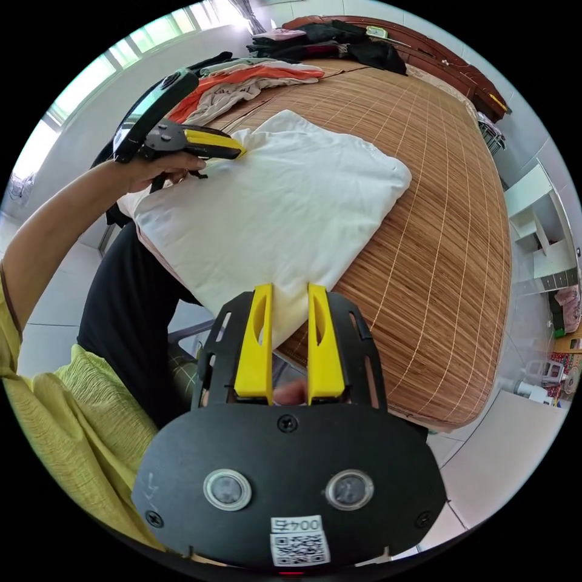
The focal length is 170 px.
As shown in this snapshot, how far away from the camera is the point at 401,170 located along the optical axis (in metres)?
0.219

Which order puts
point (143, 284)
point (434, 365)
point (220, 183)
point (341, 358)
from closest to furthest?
point (341, 358), point (434, 365), point (220, 183), point (143, 284)

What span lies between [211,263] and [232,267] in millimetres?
30

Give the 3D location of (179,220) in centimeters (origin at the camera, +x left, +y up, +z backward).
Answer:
(17.7, 11.7, -21.5)

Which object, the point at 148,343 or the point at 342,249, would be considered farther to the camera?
the point at 148,343

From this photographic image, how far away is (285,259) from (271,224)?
0.059 metres

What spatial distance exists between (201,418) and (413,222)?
369 mm

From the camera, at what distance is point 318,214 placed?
0.231 meters

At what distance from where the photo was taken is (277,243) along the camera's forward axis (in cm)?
21.7

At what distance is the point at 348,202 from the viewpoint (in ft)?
0.765

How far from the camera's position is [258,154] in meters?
0.262

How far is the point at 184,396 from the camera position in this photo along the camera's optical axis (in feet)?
0.962

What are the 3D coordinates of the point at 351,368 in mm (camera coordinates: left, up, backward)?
(-26, -32, -67)

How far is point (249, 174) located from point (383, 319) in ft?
1.032

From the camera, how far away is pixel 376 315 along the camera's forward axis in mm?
203

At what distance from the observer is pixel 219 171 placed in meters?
0.248

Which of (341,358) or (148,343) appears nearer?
(341,358)

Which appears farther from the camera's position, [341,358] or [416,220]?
[416,220]

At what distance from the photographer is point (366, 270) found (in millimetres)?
226

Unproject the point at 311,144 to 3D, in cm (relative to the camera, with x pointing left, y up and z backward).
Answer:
(-3.9, 30.4, -26.0)

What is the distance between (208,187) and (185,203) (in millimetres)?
49

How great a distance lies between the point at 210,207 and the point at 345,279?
22.7 centimetres

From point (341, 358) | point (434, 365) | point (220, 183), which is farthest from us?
point (220, 183)
